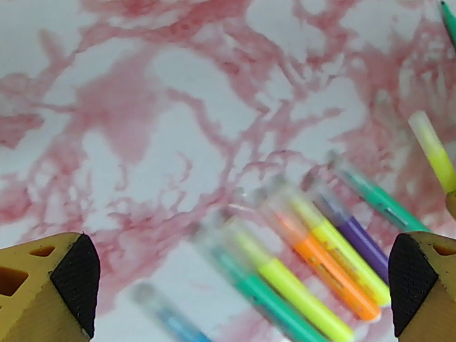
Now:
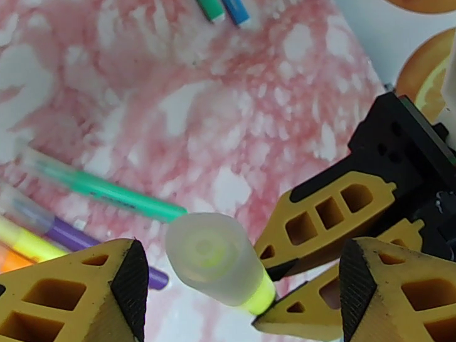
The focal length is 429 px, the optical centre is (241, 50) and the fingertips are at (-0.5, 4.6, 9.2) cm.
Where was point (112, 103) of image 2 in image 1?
[403, 141]
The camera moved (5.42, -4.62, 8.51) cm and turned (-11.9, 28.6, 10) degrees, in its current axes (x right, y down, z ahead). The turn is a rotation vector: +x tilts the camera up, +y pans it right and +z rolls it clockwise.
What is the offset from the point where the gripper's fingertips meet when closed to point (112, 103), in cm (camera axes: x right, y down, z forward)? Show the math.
Match in image 1: (403, 141)
Lens distortion: too large to triangulate
Estimated depth ≈ 29.8 cm
Right of the camera ≈ -9.4 cm
Down from the camera ≈ 3.9 cm
Offset = (right, down, depth) − fingertips = (-9.4, 3.9, 29.8) − (-0.5, 4.6, 9.2) = (-8.9, -0.7, 20.6) cm
Between the fingers? no
